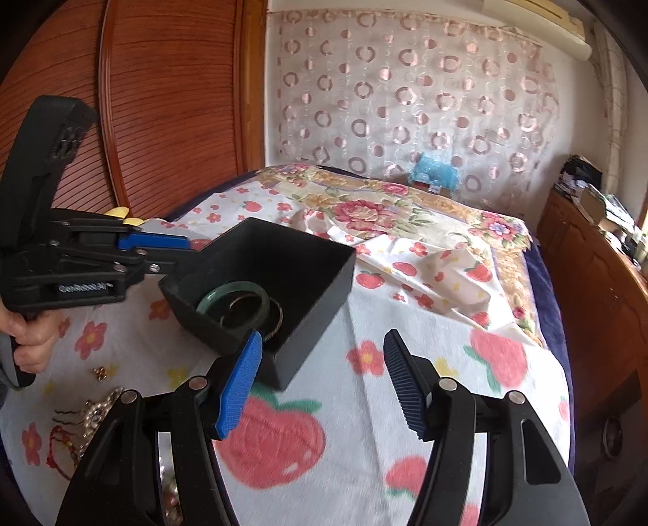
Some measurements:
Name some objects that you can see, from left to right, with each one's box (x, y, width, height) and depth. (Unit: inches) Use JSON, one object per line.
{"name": "floral quilt", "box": [0, 166, 570, 360], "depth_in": 5.5}
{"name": "green jade bangle", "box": [196, 281, 74, 57], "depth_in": 7.7}
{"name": "blue plastic package", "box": [408, 154, 52, 37], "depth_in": 64.7}

